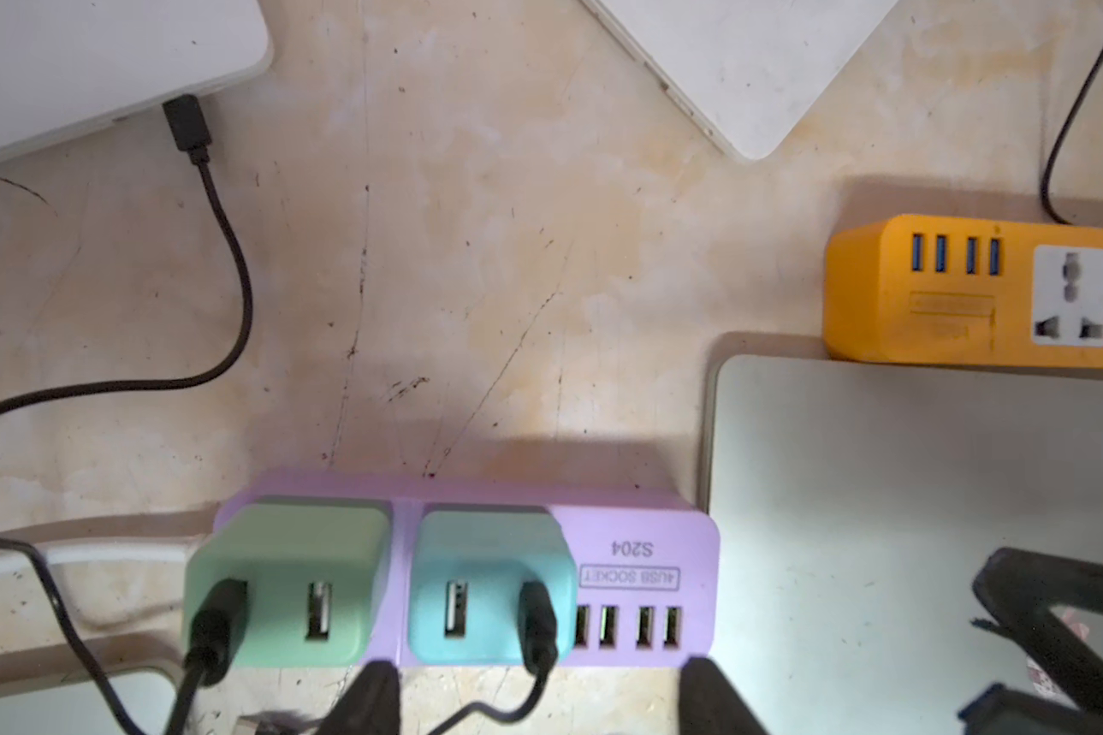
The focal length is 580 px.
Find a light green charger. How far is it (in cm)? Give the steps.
Position in the image: (306, 550)
Edges: (185, 579), (381, 586)
Size in pixels = √((381 - 185)² + (586 - 579)²) = 196 px
Actual size ≈ 4.1 cm
Distance = focal length · actual size / size in pixels = 580 · 4.1 / 196 = 12.1 cm
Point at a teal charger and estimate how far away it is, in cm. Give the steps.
Position in the image: (489, 550)
Edges: (411, 586), (577, 586)
Size in pixels = 577 - 411 = 166 px
Actual size ≈ 3.9 cm
Distance = focal length · actual size / size in pixels = 580 · 3.9 / 166 = 13.6 cm
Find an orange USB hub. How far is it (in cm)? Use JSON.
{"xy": [939, 290], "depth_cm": 20.3}
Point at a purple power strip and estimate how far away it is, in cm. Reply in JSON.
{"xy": [643, 539], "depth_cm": 18.7}
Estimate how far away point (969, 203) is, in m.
0.239
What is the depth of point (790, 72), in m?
0.212
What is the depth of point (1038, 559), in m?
0.142
